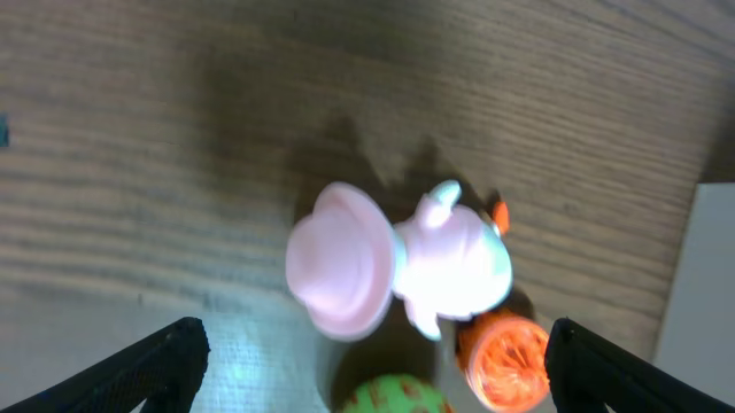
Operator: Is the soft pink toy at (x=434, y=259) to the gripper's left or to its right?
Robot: right
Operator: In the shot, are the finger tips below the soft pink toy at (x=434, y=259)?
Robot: yes
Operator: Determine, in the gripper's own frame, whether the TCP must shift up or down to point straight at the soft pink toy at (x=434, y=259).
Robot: down
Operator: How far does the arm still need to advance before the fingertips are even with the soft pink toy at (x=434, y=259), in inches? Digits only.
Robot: 2.9
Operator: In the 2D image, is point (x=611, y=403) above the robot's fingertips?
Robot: no
